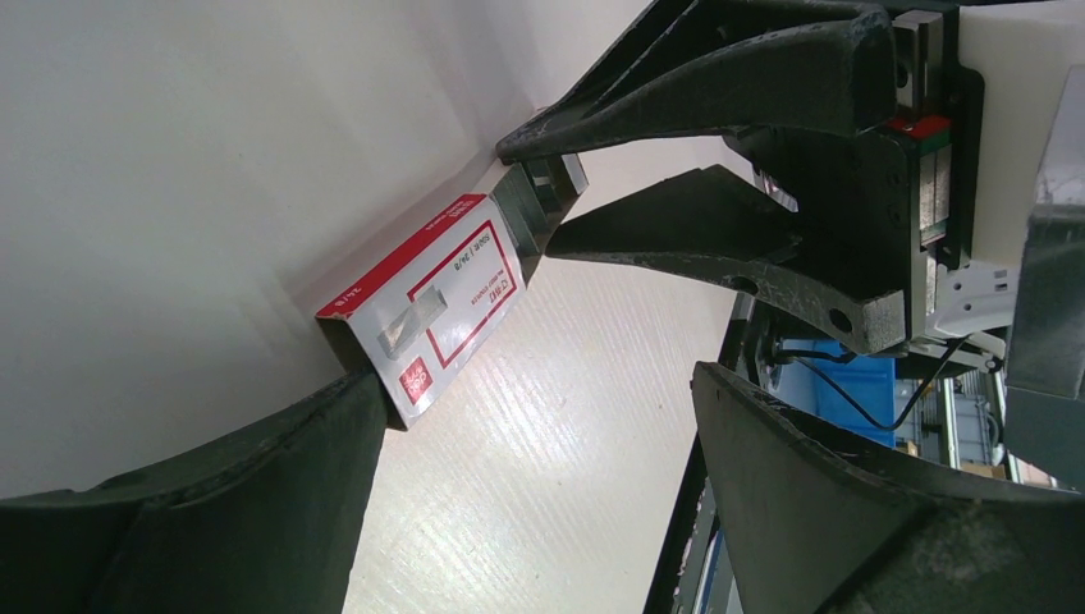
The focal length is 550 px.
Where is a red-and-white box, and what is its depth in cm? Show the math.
Position in the image: (424, 307)
Edge pixels: (393, 251), (475, 350)
Apparent size = sqrt((475 - 393)^2 + (350 - 251)^2) = 129 px
Real size ≈ 3.9 cm
Depth = focal length * real size / apparent size = 550 * 3.9 / 129 = 16.6 cm
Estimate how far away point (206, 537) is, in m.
0.07
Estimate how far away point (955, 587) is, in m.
0.06
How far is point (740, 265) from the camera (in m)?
0.17
